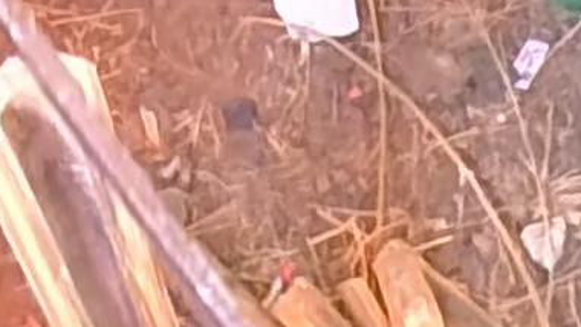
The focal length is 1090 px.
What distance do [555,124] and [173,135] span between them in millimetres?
298

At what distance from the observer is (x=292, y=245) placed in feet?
2.645

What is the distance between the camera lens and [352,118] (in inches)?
34.00

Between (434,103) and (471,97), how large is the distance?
29mm

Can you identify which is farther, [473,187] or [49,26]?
[49,26]

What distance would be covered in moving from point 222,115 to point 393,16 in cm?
16.9

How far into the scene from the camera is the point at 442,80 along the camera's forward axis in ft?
2.864

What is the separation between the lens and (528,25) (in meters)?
0.893

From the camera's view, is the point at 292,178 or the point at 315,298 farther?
the point at 292,178

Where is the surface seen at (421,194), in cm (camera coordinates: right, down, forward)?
(9.8, 2.3, 81.8)

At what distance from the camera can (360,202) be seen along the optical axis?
817 mm

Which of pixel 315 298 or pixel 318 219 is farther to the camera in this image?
pixel 318 219

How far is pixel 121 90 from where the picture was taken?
2.944 feet

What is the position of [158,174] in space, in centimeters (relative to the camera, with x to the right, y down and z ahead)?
(-10.2, 0.9, 84.8)

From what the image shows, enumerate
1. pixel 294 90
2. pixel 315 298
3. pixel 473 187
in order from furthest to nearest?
1. pixel 294 90
2. pixel 473 187
3. pixel 315 298

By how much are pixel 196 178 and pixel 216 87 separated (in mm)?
91

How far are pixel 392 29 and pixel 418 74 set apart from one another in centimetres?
5.1

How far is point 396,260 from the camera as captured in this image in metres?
0.740

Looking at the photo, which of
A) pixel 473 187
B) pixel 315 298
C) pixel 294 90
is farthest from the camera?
pixel 294 90

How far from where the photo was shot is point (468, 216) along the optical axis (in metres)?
0.797

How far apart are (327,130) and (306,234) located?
9.6cm

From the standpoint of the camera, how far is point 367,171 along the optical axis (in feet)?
2.731

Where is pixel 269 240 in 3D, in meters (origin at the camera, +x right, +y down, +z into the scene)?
(-0.015, 0.057, 0.812)
